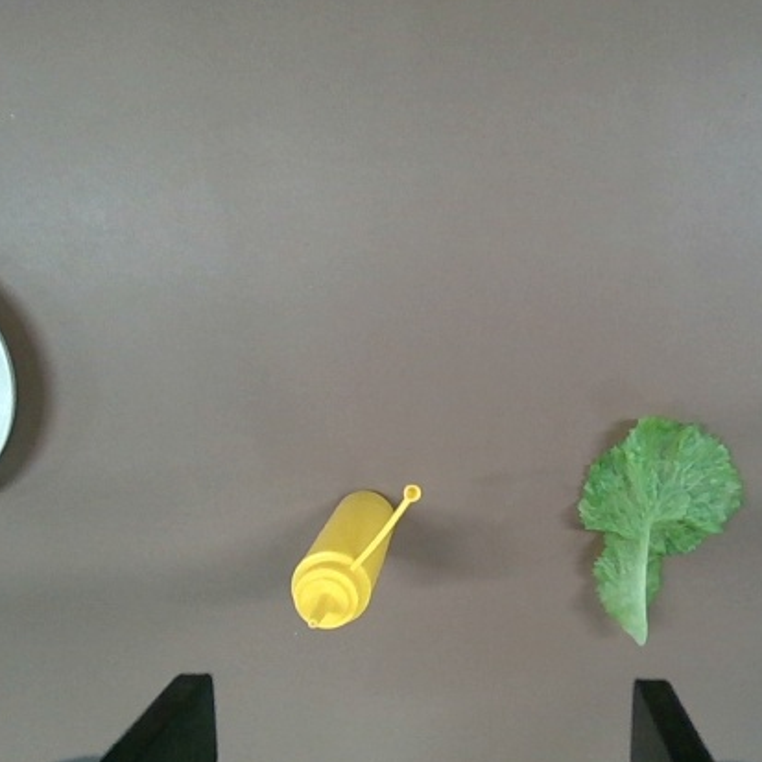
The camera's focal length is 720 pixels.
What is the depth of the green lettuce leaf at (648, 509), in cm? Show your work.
Real span ~ 14.1 cm
Opposite edges: (598, 582), (703, 431)
Span in the image = sqrt((703 - 598)**2 + (582 - 431)**2) = 184 px
Depth = focal length * real span / span in the image = 720 * 14.1 / 184 = 55.2 cm
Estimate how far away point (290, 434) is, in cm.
54.8
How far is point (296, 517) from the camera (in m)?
0.561
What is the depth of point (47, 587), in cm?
57.1
